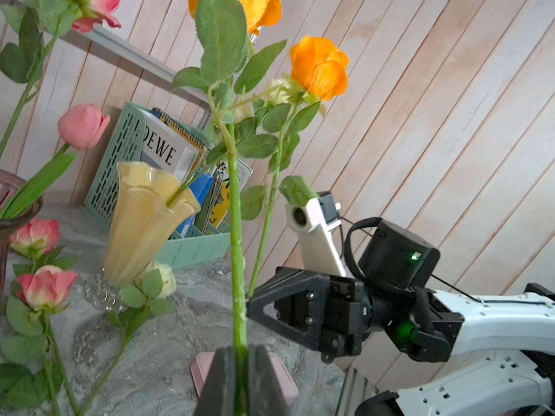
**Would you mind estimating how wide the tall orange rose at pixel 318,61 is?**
6.8 centimetres

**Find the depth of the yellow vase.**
44.7 centimetres

